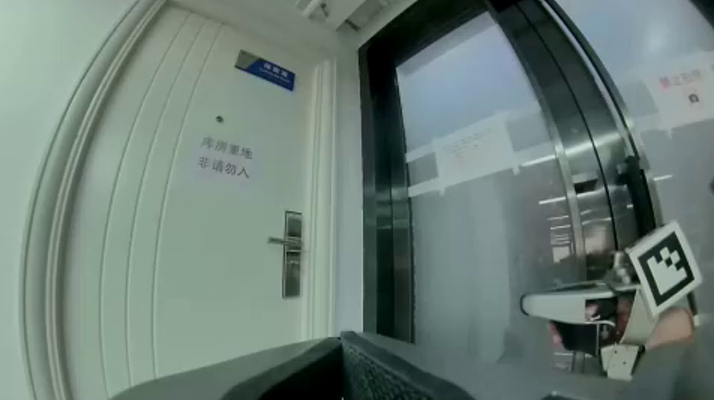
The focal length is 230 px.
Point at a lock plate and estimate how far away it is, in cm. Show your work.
Location: (291, 255)
Endpoints: (285, 211), (285, 297)
Span in the image = 297 − 211 = 86 px
Actual span ≈ 33.4 cm
Distance from the camera = focal length × actual span ÷ span in the image = 230 × 33.4 ÷ 86 = 89.3 cm
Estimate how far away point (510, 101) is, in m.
0.74
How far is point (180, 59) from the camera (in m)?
0.65
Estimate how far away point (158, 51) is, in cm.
59.3
